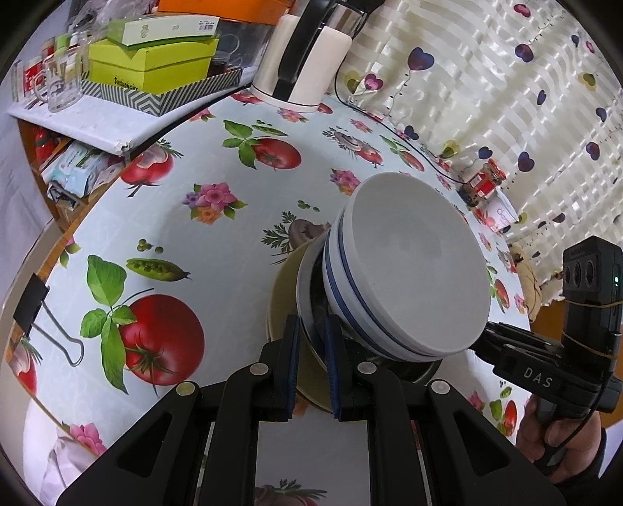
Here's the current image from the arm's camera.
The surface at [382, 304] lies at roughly 9.3 centimeters from the camera.
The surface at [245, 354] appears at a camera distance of 16.0 centimeters.
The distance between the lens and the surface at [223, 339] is 15.9 centimeters.
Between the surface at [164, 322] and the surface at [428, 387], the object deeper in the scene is the surface at [164, 322].
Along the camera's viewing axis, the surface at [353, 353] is 8.7 centimeters out.
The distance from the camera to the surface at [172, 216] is 18.8 centimeters.
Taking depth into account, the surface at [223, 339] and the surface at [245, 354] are 1.9 centimeters apart.
